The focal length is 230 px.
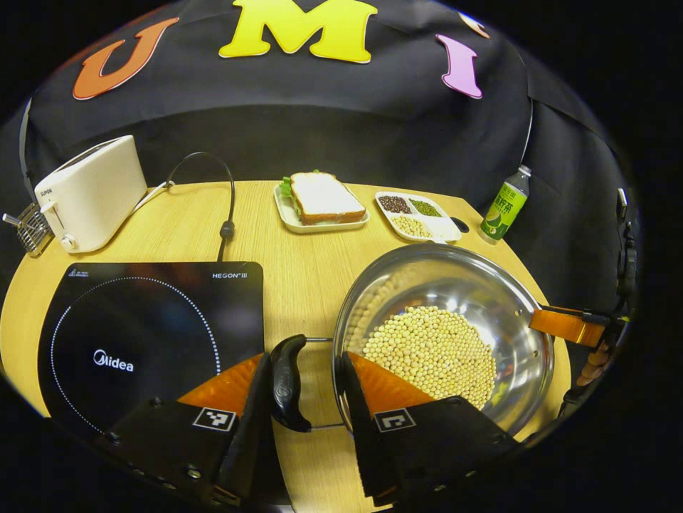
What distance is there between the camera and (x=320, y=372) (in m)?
0.176

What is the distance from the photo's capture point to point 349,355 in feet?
0.463

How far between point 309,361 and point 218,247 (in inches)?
7.64

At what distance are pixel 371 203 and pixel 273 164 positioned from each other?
25.8cm

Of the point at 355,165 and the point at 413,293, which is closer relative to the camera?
the point at 413,293

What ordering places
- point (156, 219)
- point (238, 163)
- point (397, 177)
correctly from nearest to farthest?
point (156, 219) → point (238, 163) → point (397, 177)

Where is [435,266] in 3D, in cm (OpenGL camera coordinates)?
(10.4, -1.2, -23.6)

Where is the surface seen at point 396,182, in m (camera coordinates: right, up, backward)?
(0.153, 0.223, -0.572)

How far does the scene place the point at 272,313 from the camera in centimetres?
20.9

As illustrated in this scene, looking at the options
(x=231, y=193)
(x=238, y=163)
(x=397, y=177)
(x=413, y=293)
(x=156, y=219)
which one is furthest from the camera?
(x=397, y=177)

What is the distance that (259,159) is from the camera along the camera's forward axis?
1.502ft

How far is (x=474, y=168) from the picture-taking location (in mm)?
549

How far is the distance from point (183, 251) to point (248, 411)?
0.250m

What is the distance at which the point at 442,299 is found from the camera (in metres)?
0.244

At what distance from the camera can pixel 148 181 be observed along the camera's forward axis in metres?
0.383

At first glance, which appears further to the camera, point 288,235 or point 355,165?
point 355,165

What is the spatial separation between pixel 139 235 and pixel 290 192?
258 millimetres

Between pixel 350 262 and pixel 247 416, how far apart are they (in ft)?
0.763

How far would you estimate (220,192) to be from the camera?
36.0 centimetres

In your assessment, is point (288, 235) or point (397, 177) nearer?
point (288, 235)

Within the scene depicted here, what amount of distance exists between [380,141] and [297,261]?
1.362ft

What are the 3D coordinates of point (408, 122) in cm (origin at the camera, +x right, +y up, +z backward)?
(17.7, 37.0, -45.0)

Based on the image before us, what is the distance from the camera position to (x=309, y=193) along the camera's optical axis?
33.9cm
